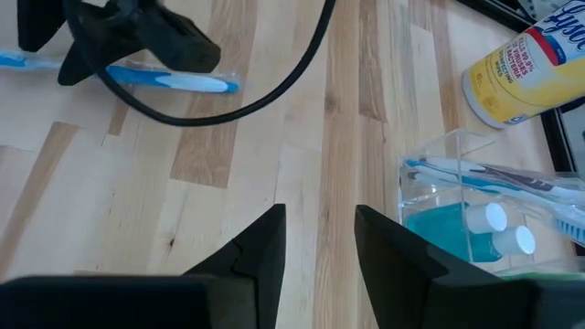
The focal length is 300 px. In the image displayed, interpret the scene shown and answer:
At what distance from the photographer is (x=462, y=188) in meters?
0.255

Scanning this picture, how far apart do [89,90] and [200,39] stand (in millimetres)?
121

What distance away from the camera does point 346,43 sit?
36.7 cm

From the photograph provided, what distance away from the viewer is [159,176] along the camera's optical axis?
0.234 meters

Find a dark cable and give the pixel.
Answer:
(275, 91)

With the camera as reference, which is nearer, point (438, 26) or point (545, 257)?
point (545, 257)

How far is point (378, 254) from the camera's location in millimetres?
82

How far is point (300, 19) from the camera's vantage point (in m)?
0.350

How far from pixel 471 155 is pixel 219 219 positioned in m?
0.337

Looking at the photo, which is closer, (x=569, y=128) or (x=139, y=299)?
(x=139, y=299)

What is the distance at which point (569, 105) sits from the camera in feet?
1.624

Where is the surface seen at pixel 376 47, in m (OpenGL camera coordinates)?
(0.109, 0.155, -0.387)

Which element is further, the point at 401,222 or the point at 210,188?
the point at 401,222

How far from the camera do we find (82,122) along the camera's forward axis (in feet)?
0.739

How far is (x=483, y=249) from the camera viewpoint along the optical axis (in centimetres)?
24.3

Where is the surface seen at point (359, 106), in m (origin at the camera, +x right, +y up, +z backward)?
(0.077, 0.068, -0.342)

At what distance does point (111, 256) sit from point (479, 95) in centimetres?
45.7

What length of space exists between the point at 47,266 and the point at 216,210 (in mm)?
113
